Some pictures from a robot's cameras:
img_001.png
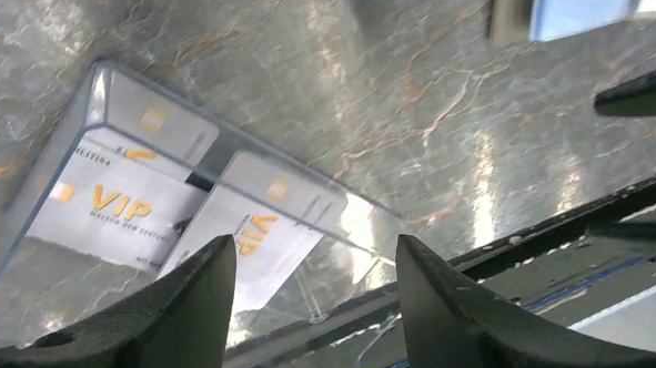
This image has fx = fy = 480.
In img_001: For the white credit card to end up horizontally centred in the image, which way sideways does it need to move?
right
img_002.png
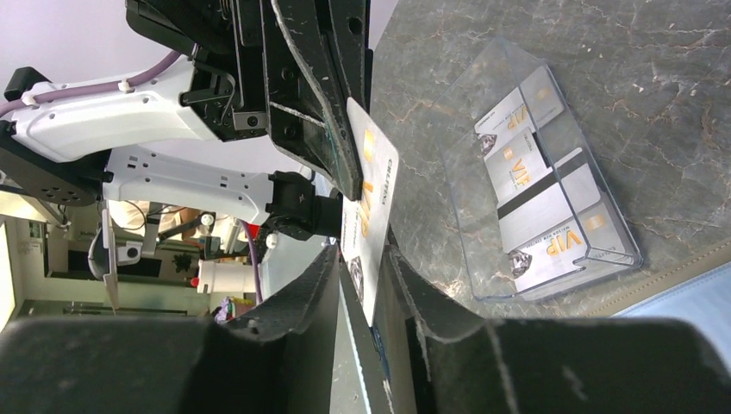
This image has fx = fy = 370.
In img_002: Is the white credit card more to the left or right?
right
